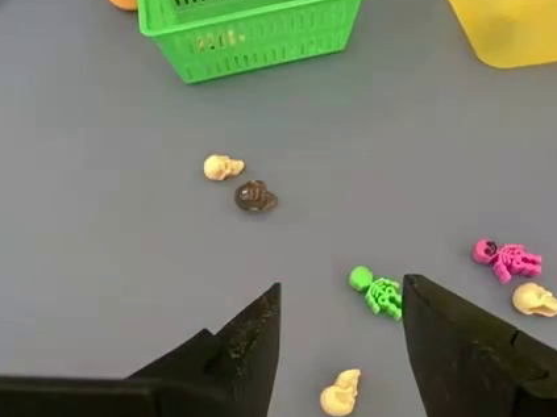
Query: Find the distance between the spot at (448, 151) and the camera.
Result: 271 mm
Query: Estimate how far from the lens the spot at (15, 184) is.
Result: 290 mm
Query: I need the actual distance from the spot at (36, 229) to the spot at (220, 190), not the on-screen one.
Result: 118 mm
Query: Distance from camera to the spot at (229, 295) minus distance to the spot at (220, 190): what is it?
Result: -36 mm
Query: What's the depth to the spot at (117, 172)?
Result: 287 mm
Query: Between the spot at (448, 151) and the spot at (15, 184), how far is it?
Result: 287 mm
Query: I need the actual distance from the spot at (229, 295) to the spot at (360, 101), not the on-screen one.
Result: 161 mm
